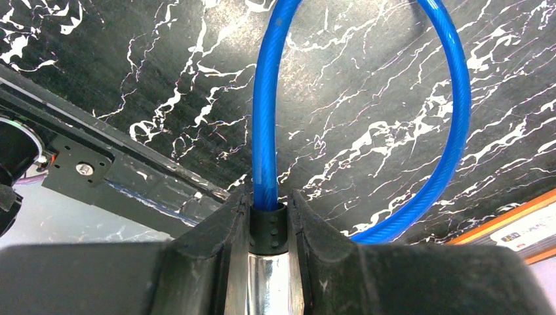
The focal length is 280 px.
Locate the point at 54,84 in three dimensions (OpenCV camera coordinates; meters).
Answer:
(-0.219, -0.076, 0.281)

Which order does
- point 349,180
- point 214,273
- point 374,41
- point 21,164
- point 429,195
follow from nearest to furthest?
1. point 214,273
2. point 429,195
3. point 374,41
4. point 21,164
5. point 349,180

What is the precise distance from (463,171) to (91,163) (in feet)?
1.599

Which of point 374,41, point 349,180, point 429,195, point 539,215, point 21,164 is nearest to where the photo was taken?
point 429,195

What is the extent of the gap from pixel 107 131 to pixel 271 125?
26.3 cm

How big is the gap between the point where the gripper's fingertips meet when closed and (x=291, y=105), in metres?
0.174

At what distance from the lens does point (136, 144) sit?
33.6 cm

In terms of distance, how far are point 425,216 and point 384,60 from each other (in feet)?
0.950

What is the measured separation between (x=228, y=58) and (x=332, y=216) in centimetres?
28.6

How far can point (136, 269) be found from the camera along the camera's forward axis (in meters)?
0.034

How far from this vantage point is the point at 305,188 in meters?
0.394

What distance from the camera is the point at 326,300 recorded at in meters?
0.056

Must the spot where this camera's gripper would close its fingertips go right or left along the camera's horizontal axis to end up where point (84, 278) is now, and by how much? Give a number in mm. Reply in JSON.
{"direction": "left", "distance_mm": 19}

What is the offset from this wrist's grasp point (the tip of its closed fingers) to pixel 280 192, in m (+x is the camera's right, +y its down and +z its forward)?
(0.014, 0.028, 0.249)

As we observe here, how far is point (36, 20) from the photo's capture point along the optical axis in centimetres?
24.1

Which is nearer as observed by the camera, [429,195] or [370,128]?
[429,195]

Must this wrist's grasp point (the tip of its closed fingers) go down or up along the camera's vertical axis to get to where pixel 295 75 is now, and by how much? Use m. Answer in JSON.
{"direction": "up", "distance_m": 0.101}

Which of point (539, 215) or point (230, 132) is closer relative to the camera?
point (230, 132)

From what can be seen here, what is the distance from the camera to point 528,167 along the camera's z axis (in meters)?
0.378

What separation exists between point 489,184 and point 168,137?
0.442 m

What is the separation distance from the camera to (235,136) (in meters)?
0.331

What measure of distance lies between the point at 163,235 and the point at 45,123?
0.772 feet

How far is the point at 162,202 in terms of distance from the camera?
0.410 meters

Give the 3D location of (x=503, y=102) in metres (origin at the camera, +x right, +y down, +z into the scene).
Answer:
(0.254, -0.064, 0.308)

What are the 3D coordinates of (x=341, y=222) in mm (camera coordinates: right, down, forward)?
(109, 98, 451)

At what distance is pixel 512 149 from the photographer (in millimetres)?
356
